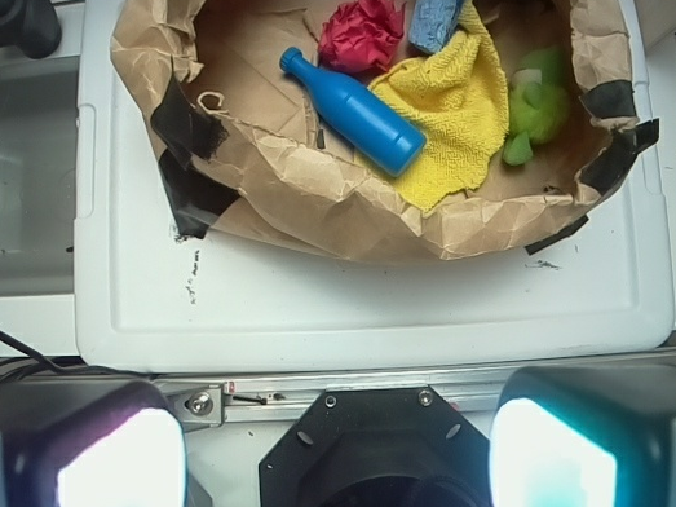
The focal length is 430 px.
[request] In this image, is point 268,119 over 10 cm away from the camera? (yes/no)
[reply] yes
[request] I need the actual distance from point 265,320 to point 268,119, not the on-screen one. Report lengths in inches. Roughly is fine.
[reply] 6 in
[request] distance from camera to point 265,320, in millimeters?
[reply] 294 mm
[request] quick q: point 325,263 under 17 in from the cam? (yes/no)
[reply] yes
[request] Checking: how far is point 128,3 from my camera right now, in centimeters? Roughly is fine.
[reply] 21 cm
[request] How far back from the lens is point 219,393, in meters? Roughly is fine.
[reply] 0.29 m
